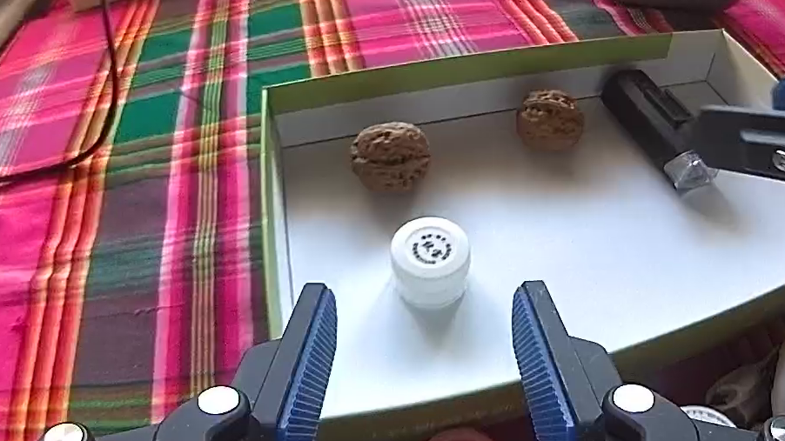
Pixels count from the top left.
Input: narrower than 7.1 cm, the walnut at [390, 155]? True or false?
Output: True
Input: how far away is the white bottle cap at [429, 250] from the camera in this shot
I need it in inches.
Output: Somewhere near 7.0 in.
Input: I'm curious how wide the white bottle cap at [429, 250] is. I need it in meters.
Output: It's about 0.025 m across.
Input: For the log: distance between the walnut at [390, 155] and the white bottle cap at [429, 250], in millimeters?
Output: Close to 44 mm.
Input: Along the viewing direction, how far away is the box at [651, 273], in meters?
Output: Roughly 0.189 m.
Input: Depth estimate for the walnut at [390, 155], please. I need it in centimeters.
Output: Roughly 20.4 cm.
